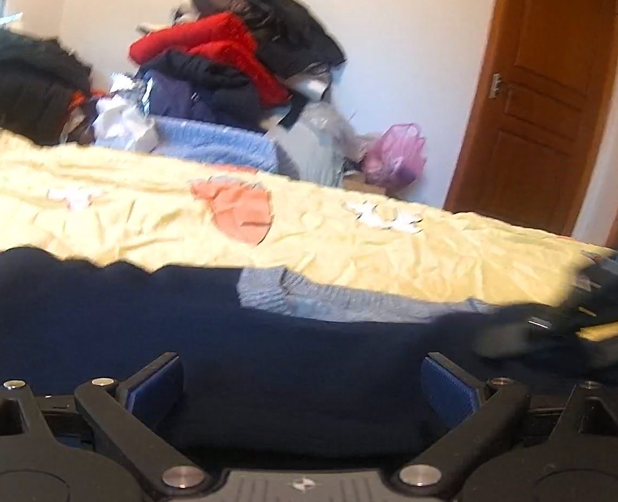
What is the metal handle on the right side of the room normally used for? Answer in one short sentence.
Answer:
It is used to open and close the door.
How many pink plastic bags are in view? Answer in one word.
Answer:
One
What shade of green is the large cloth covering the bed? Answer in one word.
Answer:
Yellow
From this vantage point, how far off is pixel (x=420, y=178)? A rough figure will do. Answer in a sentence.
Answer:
From the lens, pixel (x=420, y=178) is about 2.3 m away.
